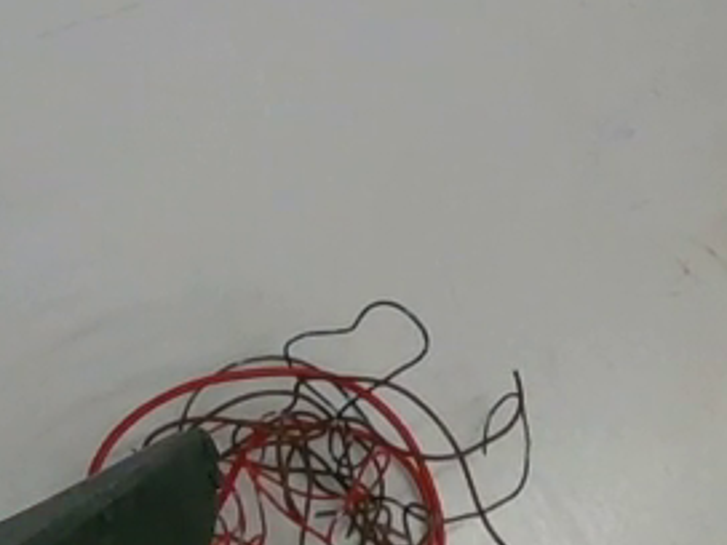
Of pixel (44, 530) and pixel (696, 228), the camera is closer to pixel (44, 530).
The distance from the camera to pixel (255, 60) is 464 millimetres.
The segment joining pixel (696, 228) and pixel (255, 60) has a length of 206 millimetres.
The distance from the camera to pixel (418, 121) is 463 millimetres.
